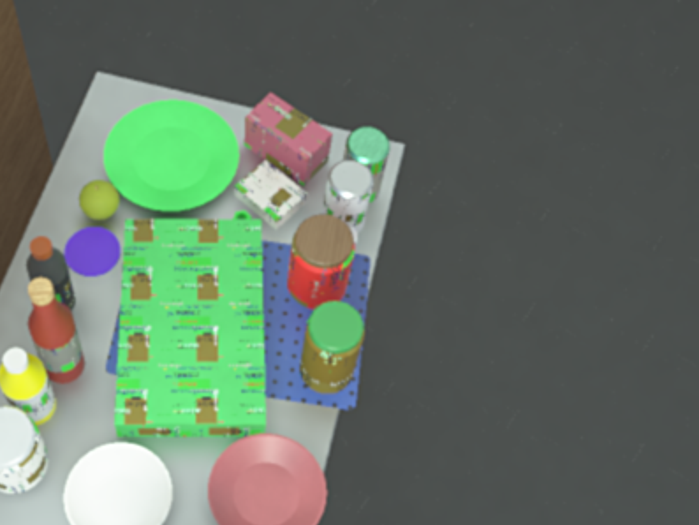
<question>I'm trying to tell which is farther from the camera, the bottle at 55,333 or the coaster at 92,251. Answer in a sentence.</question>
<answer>Of the bottle at 55,333 and the coaster at 92,251, the one with the larger depth is the coaster.</answer>
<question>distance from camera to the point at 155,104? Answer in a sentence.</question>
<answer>The point at 155,104 lies at roughly 5.5 ft from the camera.</answer>
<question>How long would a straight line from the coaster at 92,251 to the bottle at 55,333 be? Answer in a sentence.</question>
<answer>Taking depth into account, the coaster at 92,251 and the bottle at 55,333 are 0.8 ft apart.</answer>
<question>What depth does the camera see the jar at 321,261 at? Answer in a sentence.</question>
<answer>Looking through the camera, the jar at 321,261 is about 4.7 ft away.</answer>
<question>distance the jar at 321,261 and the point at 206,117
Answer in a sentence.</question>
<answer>The distance separating the jar at 321,261 and the point at 206,117 is roughly 1.3 ft.</answer>
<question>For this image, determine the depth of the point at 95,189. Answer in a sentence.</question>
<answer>In camera coordinates, the point at 95,189 has a depth of 5.1 ft.</answer>
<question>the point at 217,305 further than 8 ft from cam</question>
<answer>no</answer>
